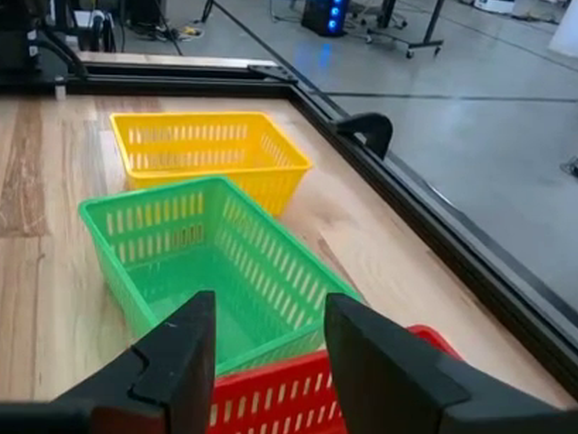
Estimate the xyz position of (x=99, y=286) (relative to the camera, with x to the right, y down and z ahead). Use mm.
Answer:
(-131, 48, 303)

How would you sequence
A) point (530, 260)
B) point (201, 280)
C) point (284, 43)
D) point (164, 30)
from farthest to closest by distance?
point (284, 43), point (164, 30), point (530, 260), point (201, 280)

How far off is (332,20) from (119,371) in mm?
4880

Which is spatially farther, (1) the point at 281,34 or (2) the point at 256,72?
(1) the point at 281,34

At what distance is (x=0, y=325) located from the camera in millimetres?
257

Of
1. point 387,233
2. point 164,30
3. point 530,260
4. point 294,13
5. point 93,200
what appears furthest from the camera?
point 294,13

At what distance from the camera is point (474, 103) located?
3.837m

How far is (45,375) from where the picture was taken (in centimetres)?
23.8

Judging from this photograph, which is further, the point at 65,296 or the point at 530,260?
the point at 530,260

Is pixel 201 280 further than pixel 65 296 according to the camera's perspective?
Yes

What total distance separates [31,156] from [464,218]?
219.1 cm

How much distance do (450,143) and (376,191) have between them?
278.4cm

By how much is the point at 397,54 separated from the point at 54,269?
4812mm

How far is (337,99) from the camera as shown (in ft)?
10.872

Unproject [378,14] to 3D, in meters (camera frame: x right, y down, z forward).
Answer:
(0.883, -2.051, 4.902)

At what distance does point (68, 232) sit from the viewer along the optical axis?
1.113ft

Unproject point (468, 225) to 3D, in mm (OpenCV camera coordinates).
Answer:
(827, 42, 2281)

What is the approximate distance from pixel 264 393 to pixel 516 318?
226mm

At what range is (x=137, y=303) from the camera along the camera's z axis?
0.734ft

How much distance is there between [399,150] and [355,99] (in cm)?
70.5

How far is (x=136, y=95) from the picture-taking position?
58.5cm

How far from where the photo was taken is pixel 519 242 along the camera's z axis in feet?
7.362

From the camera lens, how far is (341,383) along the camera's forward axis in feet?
0.312
